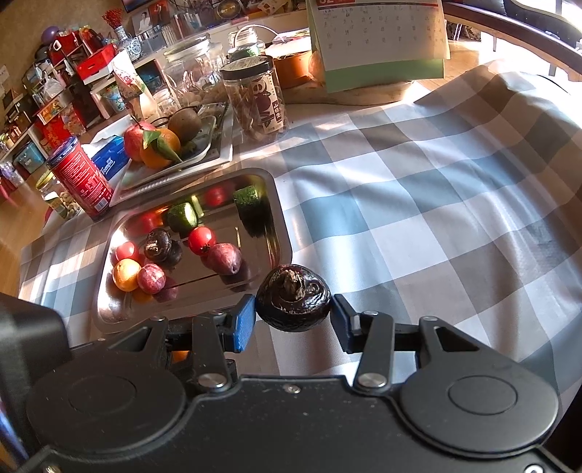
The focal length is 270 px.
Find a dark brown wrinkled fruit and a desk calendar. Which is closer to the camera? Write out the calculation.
Dark brown wrinkled fruit: pixel (293, 298), depth ~ 13.1 cm
Desk calendar: pixel (378, 40), depth ~ 35.0 cm
Compare the depths: 13.1 < 35.0
Closer: dark brown wrinkled fruit
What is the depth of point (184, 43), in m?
0.432
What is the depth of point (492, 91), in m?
0.325
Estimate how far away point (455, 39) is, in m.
1.648
